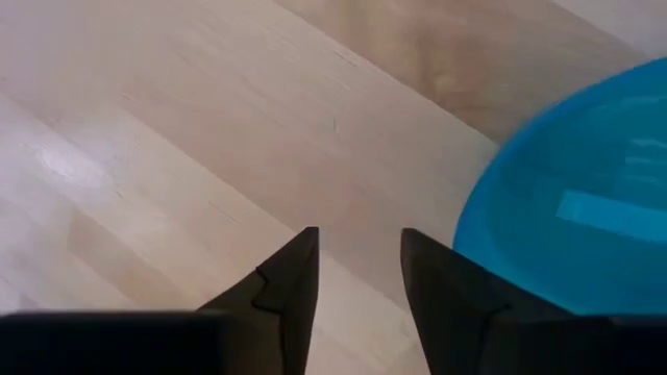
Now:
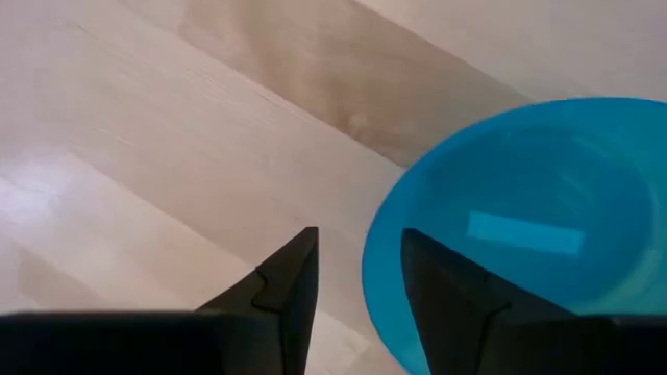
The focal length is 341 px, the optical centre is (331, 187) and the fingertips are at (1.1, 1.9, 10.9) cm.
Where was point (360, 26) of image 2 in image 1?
out of view
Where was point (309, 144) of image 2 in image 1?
[385, 109]
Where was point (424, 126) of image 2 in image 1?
[520, 91]
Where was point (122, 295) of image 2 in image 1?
[168, 263]
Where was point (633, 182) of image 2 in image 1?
out of view
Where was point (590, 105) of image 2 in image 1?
out of view
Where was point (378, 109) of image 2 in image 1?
[469, 71]
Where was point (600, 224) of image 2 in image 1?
out of view
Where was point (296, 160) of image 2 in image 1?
[369, 127]
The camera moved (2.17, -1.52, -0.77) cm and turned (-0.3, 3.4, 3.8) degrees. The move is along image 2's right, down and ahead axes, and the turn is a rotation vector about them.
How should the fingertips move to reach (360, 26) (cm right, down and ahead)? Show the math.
In image 1: out of view, so can't triangulate
Depth ≈ 12.6 cm
Right of the camera = (x − centre x) × depth / focal length = (360 − 331) × 12.6 / 341 = 1.1 cm
Down from the camera = (y − centre y) × depth / focal length = (26 − 187) × 12.6 / 341 = -5.9 cm
From the fingertips = (right, down, depth) − fingertips = (1.1, -5.9, 12.6) − (1.1, 1.9, 10.9) = (0.0, -7.8, 1.7) cm
Would the fingertips close on that exact spot? no
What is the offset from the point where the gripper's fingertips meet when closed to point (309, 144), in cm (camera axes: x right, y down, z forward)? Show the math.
In image 1: (385, 109)
Lens distortion: small
Without the rotation = (385, 109) rotated by (0.3, -3.4, -3.8) degrees = (359, 105)
Shift in x = 359 − 309 = 50 px
Pixels from centre = 359 − 331 = 28 px
Depth = (focal length × move right − pixels from centre × move ahead) / shift = (341 × 2.17 − 28 × (-0.77)) / 50 = (739.97 − (-21.56)) / 50 = 761.53 / 50 = 15.2 cm
Right of the camera = (x − centre x) × depth / focal length = (309 − 331) × 15.2 / 341 = -1.0 cm
Down from the camera = (y − centre y) × depth / focal length = (144 − 187) × 15.2 / 341 = -1.9 cm
From the fingertips = (right, down, depth) − fingertips = (-1.0, -1.9, 15.2) − (1.1, 1.9, 10.9) = (-2.1, -3.8, 4.3) cm
Would the fingertips close on that exact spot? no
